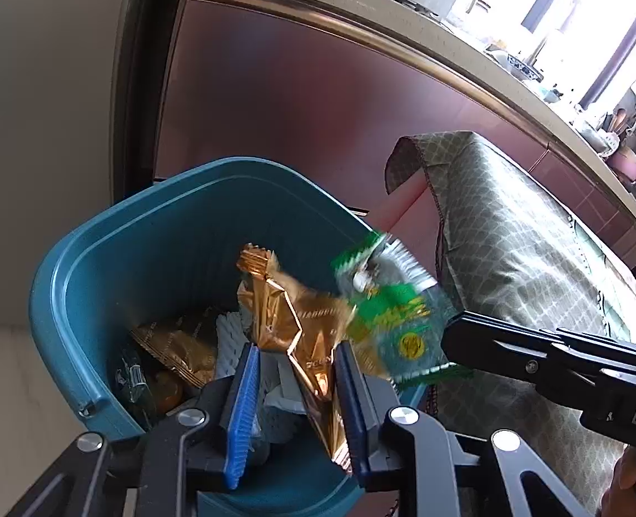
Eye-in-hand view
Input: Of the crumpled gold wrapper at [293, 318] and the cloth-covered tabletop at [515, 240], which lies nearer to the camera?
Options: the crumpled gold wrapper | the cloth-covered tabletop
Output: the crumpled gold wrapper
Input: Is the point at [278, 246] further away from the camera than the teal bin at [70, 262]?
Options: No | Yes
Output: Yes
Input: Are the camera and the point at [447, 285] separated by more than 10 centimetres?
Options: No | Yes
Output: Yes
